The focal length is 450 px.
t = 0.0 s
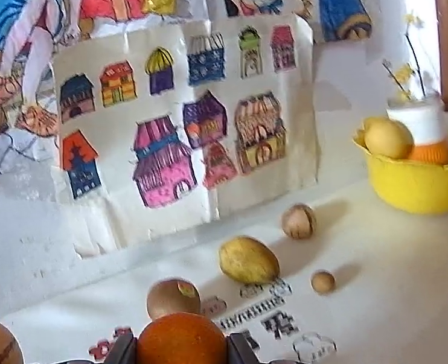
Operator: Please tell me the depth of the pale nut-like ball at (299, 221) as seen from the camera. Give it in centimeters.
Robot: approximately 58.7cm
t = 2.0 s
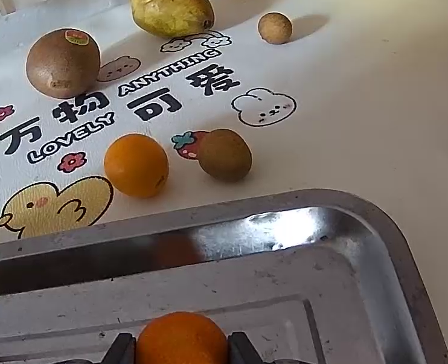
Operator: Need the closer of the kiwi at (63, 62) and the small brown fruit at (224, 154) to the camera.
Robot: the small brown fruit
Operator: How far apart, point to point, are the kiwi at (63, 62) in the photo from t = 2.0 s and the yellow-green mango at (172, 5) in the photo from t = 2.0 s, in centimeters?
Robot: approximately 10.3cm
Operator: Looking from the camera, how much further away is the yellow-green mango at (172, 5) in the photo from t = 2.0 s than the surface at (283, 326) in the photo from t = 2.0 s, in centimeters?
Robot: approximately 17.4cm
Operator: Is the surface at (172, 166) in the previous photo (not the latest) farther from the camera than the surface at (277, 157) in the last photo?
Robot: yes
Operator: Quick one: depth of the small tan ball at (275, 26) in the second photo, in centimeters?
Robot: approximately 34.0cm
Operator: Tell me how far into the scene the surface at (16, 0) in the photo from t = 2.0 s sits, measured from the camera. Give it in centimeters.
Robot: approximately 37.6cm
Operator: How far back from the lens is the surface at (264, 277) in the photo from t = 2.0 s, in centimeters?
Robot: approximately 18.9cm
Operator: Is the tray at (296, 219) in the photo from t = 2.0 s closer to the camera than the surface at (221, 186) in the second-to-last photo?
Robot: yes
